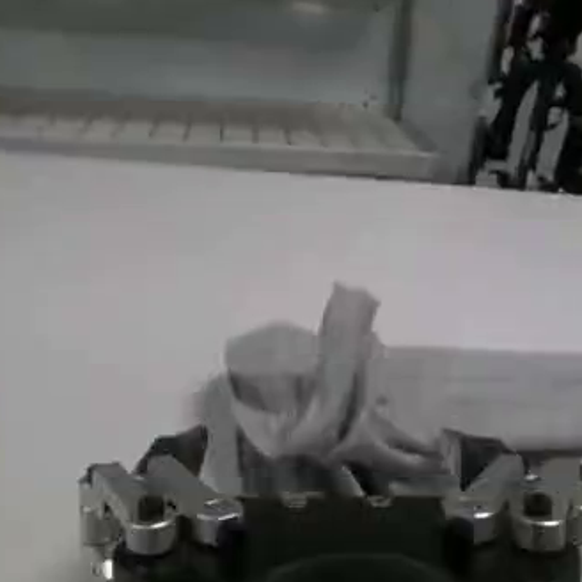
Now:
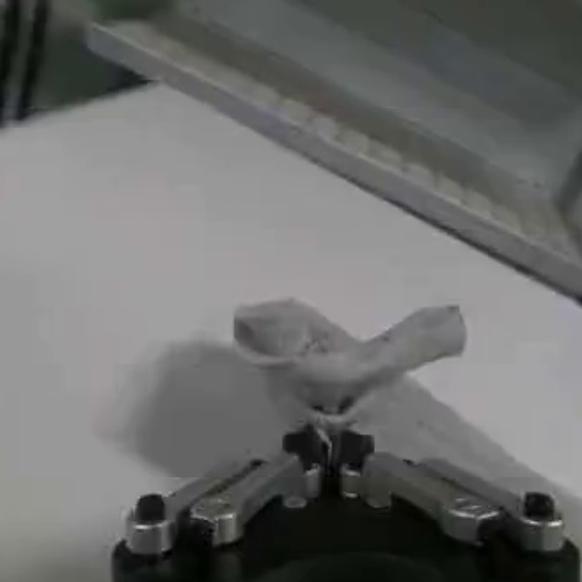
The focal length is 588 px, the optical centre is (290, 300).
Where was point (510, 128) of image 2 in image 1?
[317, 64]
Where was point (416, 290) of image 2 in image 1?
[173, 221]
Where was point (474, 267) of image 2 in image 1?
[251, 184]
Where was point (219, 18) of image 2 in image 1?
[9, 78]
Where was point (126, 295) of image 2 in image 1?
out of view
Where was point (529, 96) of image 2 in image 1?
[320, 28]
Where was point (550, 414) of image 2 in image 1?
[309, 271]
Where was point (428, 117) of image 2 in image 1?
[241, 86]
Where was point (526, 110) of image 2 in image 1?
[323, 42]
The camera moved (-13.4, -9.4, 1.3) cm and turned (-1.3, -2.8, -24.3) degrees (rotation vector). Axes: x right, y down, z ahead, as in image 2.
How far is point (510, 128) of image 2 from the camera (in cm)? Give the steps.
In image 1: (317, 64)
Lens distortion: small
With the camera's turn undone = (317, 64) rotated by (1.3, 2.8, 24.3) degrees = (445, 86)
Parallax in x = 445 - 510 = -65 px
Pixels from centre = 445 - 290 = 155 px
Depth = (focal length * move right - pixels from centre * move ahead) / parallax = (588 * (-13.4) - 155 * 1.3) / (-65) = (-7879.2 - 201.5) / (-65) = -8080.7 / (-65) = 124.3 cm
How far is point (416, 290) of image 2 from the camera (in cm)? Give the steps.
In image 1: (173, 221)
Lens distortion: small
With the camera's turn undone = (173, 221) rotated by (1.3, 2.8, 24.3) degrees = (247, 173)
Parallax in x = 247 - 416 = -169 px
Pixels from centre = 247 - 290 = -43 px
Depth = (focal length * move right - pixels from centre * move ahead) / parallax = (588 * (-13.4) - (-43) * 1.3) / (-169) = (-7879.2 - (-55.9)) / (-169) = -7823.3 / (-169) = 46.3 cm
